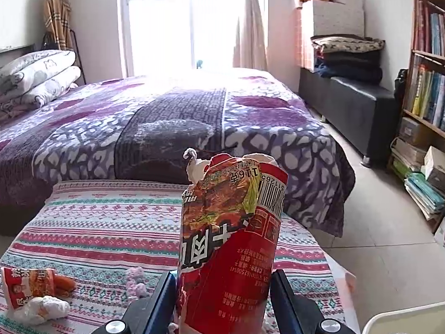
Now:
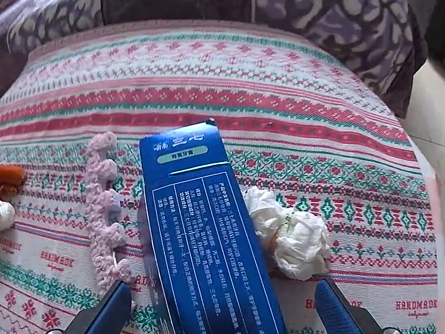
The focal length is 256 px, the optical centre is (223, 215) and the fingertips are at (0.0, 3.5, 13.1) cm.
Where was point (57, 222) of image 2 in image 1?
[105, 317]
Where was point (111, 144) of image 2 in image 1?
[141, 274]
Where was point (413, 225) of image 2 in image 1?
[325, 307]
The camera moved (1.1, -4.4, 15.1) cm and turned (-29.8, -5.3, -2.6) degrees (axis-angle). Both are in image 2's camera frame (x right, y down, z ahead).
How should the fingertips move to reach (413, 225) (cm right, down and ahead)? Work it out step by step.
Match in image 1: (325, 307)
Lens distortion: too large to triangulate
Estimated depth ~ 16.3 cm
Right of the camera ~ 15.1 cm
Down from the camera ~ 0.8 cm
Offset = (right, down, depth) - fingertips = (15.1, 0.8, 16.3) - (0.0, 3.5, 13.1) = (15.1, -2.7, 3.2) cm
Would closing now pinch that exact spot? no
